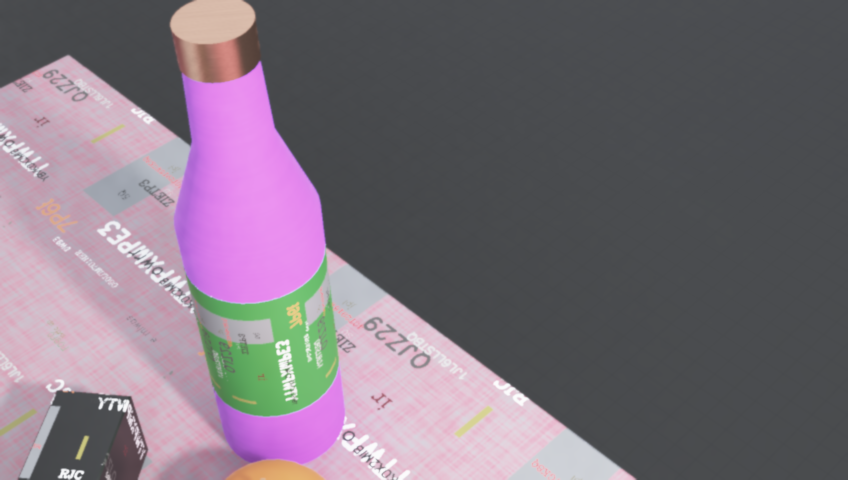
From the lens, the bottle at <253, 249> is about 465 millimeters away.
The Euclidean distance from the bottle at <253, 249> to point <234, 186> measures 27 millimeters.
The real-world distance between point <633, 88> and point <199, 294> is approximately 1657 millimeters.
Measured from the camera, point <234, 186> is 453 millimeters away.
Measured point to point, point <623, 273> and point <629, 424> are 274 millimeters apart.
